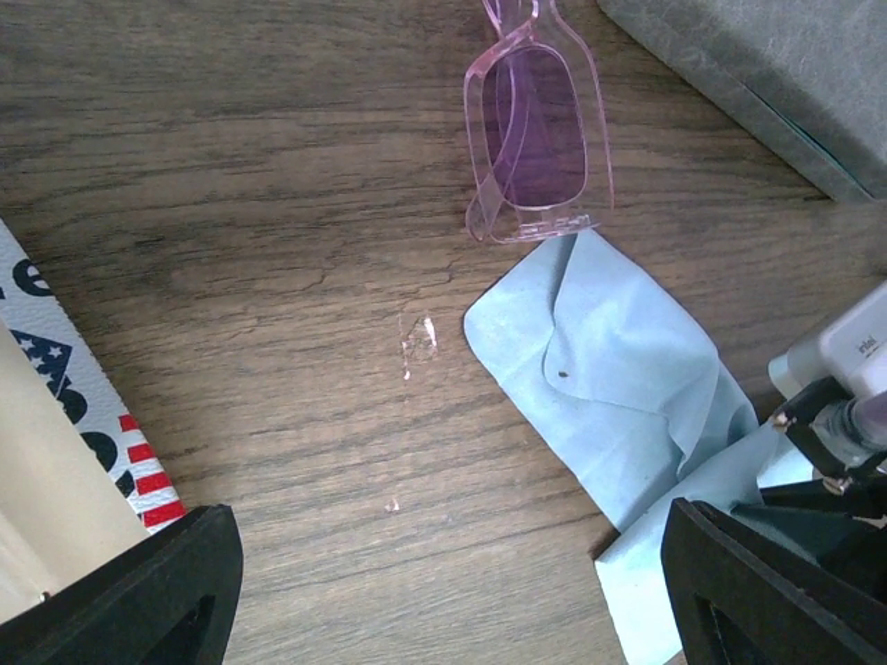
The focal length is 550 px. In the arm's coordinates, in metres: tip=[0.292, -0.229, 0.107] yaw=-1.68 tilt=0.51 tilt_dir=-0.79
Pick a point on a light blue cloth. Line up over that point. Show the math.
Light blue cloth: pixel (604, 363)
Where the gripper would land: (358, 426)
Offset right in the image ≈ 0.098 m
Offset up in the image ≈ 0.018 m
Image right, in the arm's axes = (cos(yaw), sin(yaw)) = (cos(-1.68), sin(-1.68)) = (-0.109, -0.994)
Image up, in the arm's axes = (-sin(yaw), cos(yaw)) = (0.994, -0.109)
Move = offset right × image right + offset up × image up = 0.098 × (-0.109, -0.994) + 0.018 × (0.994, -0.109) = (0.007, -0.099) m
Target = tip + move = (0.292, -0.229) + (0.007, -0.099) = (0.299, -0.328) m
Length of the move = √(0.007² + (-0.099)²) = 0.099 m
Lined up already (within 0.02 m)? 0.099 ≥ 0.02, so no
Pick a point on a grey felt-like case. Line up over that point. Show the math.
Grey felt-like case: pixel (796, 68)
Where the gripper would land: (358, 426)
Offset right in the image ≈ 0.156 m
Offset up in the image ≈ 0.127 m
Image right, in the arm's axes = (cos(yaw), sin(yaw)) = (cos(-1.68), sin(-1.68)) = (-0.109, -0.994)
Image up, in the arm's axes = (-sin(yaw), cos(yaw)) = (0.994, -0.109)
Move = offset right × image right + offset up × image up = 0.156 × (-0.109, -0.994) + 0.127 × (0.994, -0.109) = (0.109, -0.169) m
Target = tip + move = (0.292, -0.229) + (0.109, -0.169) = (0.401, -0.398) m
Length of the move = √(0.109² + (-0.169)²) = 0.201 m
Lined up already (within 0.02 m)? 0.201 ≥ 0.02, so no
